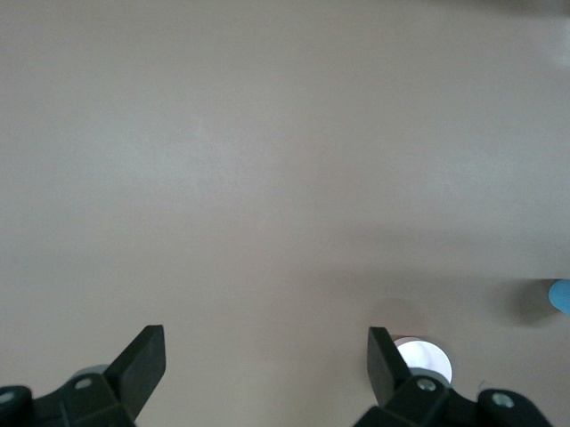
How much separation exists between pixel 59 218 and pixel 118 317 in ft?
0.679

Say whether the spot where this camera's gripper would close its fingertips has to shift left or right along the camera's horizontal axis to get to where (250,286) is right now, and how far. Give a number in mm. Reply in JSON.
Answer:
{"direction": "left", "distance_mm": 56}

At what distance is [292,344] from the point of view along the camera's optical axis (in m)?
0.624

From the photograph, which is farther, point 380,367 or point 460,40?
point 460,40

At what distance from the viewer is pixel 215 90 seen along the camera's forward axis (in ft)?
1.943

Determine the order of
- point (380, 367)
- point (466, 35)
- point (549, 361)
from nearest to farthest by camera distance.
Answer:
point (380, 367), point (466, 35), point (549, 361)

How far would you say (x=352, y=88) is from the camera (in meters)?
0.589

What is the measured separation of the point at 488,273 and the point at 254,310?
0.423m

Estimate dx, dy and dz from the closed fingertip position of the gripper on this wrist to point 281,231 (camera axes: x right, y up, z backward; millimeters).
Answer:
(0, 37, -445)

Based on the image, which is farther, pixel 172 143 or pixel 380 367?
pixel 172 143

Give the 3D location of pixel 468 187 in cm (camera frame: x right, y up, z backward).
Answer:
(31.4, 5.3, -59.9)

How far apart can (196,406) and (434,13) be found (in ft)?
2.669

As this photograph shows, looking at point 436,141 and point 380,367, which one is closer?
point 380,367

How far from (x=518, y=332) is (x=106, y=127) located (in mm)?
819

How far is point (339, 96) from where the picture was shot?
59.0 cm

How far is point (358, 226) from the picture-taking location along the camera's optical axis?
0.606 m

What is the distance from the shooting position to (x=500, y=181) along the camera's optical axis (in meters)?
0.597

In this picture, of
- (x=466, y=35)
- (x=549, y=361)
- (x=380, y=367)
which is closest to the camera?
(x=380, y=367)

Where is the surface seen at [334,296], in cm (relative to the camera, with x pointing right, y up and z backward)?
(8.3, -14.2, -61.6)

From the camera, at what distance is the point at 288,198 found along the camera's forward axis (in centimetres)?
60.4

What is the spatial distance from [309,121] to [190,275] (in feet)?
1.126

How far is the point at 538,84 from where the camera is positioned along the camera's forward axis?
0.584 meters

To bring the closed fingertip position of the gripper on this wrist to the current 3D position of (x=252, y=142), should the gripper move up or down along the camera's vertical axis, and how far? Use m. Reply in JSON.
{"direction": "up", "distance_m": 0.191}

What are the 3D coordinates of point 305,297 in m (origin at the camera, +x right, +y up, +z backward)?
(0.032, -0.143, -0.617)

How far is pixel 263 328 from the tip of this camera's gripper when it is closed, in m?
0.480

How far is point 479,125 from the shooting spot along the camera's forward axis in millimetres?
591

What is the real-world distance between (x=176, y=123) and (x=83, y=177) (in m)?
0.193
